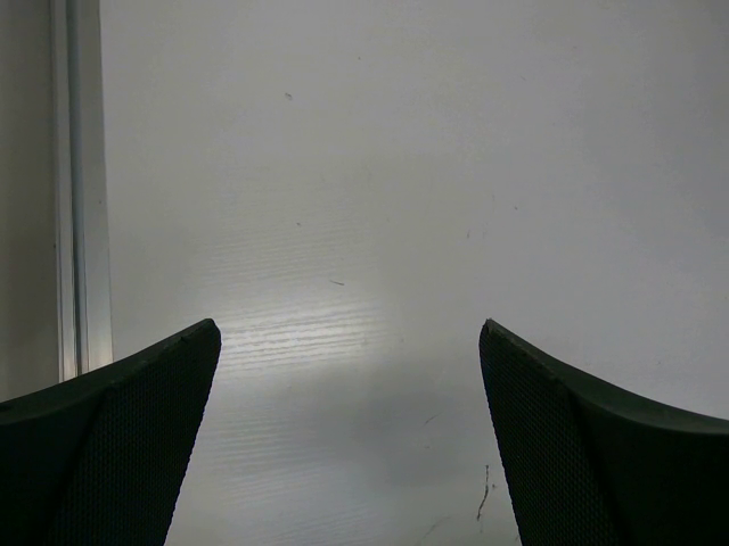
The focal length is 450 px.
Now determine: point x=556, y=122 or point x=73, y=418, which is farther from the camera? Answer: point x=556, y=122
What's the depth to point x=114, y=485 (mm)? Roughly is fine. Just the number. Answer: 87
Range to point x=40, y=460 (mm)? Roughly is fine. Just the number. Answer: 68
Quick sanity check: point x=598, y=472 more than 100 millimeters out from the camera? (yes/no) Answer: no
